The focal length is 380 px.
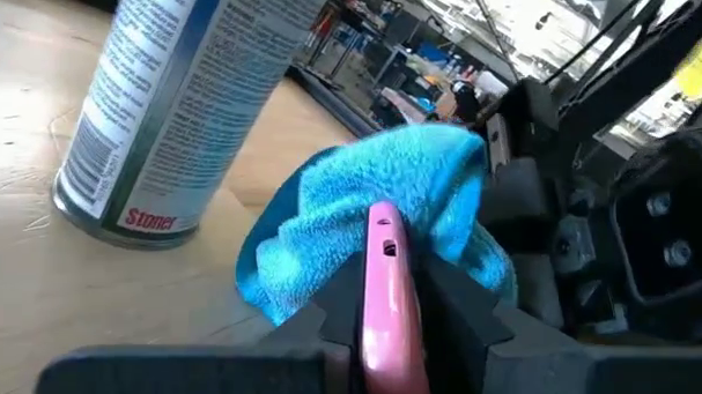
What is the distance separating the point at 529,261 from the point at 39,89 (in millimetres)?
280

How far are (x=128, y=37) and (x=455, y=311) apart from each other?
145 mm

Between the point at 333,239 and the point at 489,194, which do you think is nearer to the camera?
the point at 333,239

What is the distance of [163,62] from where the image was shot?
0.448 ft

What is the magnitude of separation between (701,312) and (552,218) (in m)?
0.051

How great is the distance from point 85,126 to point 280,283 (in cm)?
10.2

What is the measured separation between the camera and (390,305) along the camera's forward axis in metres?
0.073

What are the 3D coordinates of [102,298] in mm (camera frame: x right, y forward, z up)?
(-96, 145, -40)

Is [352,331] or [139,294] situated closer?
[352,331]

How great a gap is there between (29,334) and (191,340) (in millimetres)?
51

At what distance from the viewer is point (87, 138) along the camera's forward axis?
0.149 metres

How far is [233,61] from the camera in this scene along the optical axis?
0.469 ft

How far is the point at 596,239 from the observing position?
13.8cm

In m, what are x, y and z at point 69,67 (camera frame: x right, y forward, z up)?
(-0.193, 0.259, 0.089)

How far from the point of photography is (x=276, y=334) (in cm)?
6.1

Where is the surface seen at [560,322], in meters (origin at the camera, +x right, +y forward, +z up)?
(0.072, 0.126, -0.043)

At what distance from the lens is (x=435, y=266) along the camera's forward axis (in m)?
0.092

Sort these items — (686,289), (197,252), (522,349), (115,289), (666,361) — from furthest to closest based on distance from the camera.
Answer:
(197,252) > (115,289) > (686,289) > (522,349) > (666,361)

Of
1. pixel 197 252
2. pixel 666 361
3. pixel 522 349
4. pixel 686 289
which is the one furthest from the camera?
pixel 197 252

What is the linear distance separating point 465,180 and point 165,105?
11.2 centimetres

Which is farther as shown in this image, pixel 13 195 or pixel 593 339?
pixel 13 195

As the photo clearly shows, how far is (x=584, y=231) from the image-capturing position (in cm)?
14.1

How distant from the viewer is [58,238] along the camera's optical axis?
0.155 meters
